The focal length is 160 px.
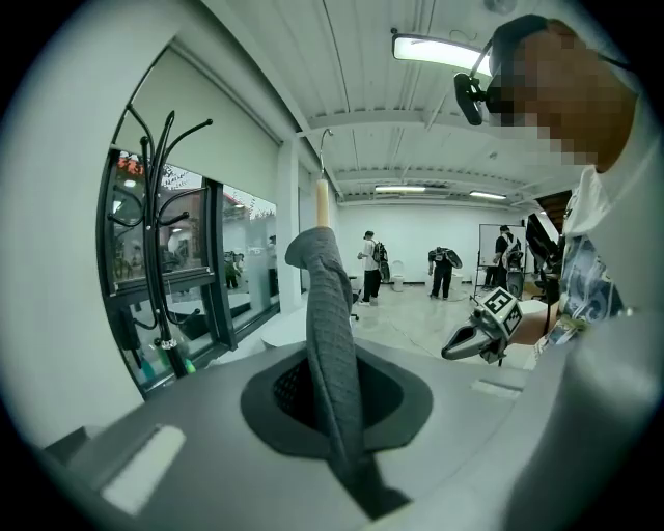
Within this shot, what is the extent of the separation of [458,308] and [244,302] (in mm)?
3651

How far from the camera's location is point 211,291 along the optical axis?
1025 millimetres

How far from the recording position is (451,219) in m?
3.833

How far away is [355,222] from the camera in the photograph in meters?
4.420

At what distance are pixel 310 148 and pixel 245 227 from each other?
64.99 inches

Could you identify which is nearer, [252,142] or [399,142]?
[252,142]

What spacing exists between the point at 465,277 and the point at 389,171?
3.846 meters

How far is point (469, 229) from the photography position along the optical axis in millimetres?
3741

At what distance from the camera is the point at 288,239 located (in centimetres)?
173.3

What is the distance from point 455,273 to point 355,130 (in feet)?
14.600

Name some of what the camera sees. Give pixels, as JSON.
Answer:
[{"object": "black coat rack", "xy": [156, 207]}]

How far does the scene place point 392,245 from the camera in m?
4.282

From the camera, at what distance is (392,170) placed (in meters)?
2.910

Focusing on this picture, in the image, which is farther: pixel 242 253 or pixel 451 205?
pixel 451 205

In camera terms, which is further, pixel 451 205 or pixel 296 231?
pixel 451 205

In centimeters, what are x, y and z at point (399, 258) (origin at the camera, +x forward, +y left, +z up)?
(428.5, -196.2, 15.8)

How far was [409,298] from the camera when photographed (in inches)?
134.58

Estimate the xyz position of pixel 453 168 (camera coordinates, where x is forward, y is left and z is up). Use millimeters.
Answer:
(2519, -2601, 2044)
